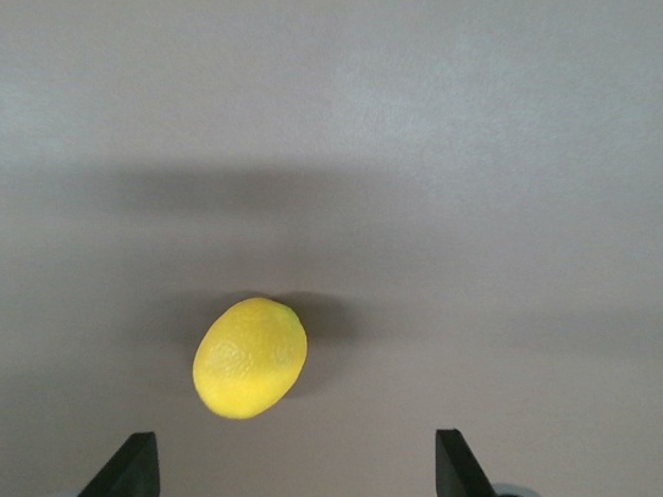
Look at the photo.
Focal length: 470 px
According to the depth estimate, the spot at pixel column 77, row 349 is 30.7 cm from the camera.
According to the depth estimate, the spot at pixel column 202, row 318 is 30.2 cm from the camera.
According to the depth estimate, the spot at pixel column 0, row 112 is 28.2 cm from the camera.
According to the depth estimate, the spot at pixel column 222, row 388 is 25.1 cm from the camera.
